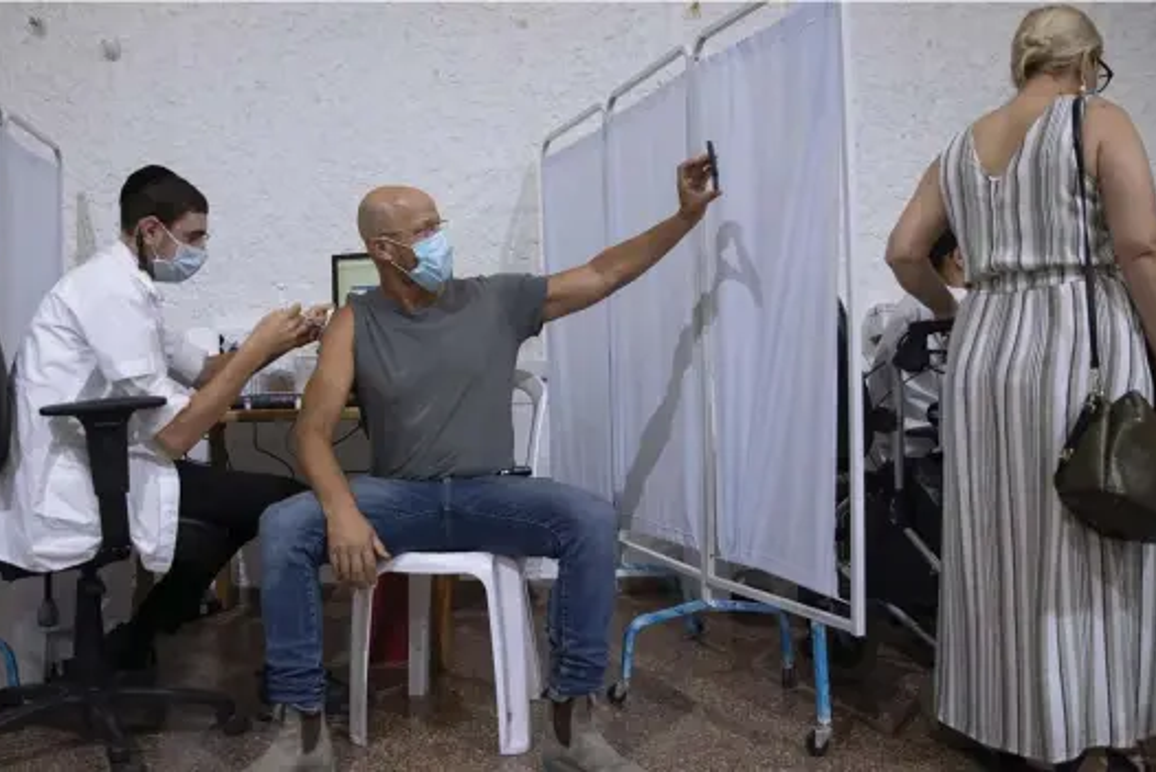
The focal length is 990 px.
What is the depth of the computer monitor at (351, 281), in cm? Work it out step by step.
Endpoints: (339, 253), (339, 306)
Physical size ≈ 16.7 cm
Size in pixels = 306 - 253 = 53 px
Depth = focal length × physical size / size in pixels = 990 × 16.7 / 53 = 311.9 cm
